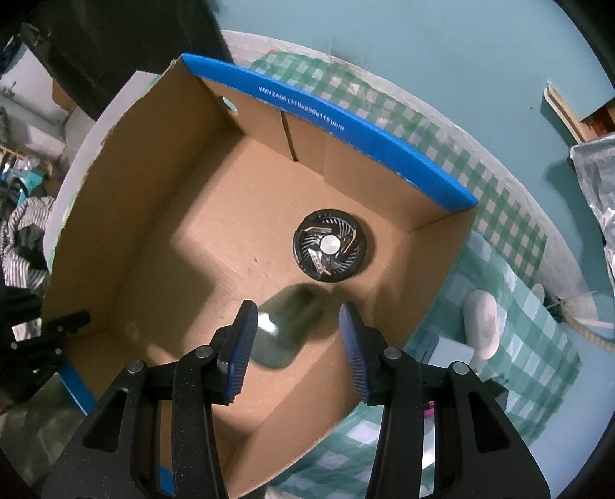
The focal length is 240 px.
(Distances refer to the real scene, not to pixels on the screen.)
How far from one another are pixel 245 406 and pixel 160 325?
0.124m

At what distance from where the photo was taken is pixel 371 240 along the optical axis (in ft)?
0.673

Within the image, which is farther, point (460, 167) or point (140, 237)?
point (460, 167)

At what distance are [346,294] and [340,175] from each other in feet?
0.334

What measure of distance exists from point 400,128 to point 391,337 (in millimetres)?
606

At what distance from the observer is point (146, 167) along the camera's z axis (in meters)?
0.169

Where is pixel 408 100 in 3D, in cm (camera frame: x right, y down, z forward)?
(31.4, -41.9, 52.4)

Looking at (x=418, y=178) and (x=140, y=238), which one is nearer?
(x=418, y=178)

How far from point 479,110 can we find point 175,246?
68.7 centimetres

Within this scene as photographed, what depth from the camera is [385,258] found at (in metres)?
0.203

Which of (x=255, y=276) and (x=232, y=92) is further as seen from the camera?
(x=255, y=276)

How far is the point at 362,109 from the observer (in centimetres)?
56.4

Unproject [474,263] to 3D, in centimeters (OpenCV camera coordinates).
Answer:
(18.0, 1.6, 19.3)

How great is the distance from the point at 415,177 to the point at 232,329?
0.381 ft

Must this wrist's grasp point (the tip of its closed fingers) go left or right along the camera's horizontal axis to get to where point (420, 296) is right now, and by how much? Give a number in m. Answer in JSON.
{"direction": "right", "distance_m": 0.061}

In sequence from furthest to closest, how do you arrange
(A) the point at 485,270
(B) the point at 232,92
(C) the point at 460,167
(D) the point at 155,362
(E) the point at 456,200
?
1. (C) the point at 460,167
2. (D) the point at 155,362
3. (A) the point at 485,270
4. (B) the point at 232,92
5. (E) the point at 456,200

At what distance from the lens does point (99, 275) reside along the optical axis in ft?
0.577

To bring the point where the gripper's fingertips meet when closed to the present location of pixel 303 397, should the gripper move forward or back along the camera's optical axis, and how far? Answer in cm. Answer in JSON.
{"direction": "forward", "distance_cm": 2.7}

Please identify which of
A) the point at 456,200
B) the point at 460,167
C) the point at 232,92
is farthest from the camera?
the point at 460,167

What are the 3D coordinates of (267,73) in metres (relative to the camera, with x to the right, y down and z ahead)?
(-0.097, -0.560, 0.602)

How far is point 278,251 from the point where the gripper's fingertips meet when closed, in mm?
91

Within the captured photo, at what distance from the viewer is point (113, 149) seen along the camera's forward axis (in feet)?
0.416

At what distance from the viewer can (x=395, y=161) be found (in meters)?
0.112

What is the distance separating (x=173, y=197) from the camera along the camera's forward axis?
22.7 centimetres

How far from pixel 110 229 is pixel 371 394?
0.753 ft

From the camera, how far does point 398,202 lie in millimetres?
154

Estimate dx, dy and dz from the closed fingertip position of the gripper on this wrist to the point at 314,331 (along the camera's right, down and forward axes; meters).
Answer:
(0.014, 0.038, 0.073)
